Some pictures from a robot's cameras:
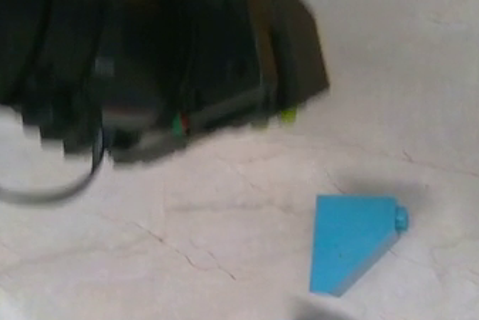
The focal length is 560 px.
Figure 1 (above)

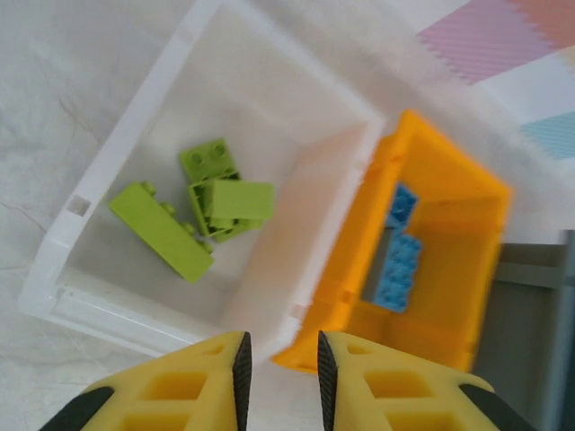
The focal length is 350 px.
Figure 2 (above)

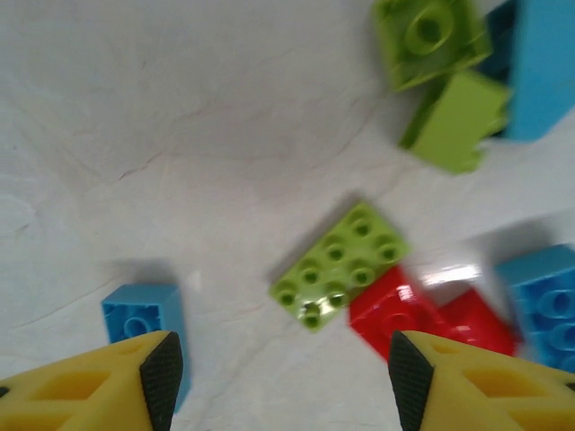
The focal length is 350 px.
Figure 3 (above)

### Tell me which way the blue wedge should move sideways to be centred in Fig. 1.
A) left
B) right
A

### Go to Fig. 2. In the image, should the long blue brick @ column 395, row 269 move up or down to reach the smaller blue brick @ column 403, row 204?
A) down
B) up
B

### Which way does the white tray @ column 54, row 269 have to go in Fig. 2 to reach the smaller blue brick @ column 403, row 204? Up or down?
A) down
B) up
B

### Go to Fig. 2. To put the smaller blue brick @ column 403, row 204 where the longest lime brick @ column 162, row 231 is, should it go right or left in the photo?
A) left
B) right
A

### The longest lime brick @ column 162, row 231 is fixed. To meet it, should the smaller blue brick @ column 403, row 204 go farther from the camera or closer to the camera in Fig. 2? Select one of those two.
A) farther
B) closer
B

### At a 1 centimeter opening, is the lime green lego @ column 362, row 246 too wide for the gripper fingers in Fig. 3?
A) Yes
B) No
A

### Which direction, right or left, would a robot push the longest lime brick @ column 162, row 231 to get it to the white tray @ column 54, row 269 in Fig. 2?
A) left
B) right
A

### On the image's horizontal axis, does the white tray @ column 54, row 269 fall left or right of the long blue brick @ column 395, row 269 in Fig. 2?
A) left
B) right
A

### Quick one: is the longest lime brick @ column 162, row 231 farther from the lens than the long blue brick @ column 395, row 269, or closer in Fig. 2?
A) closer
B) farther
A

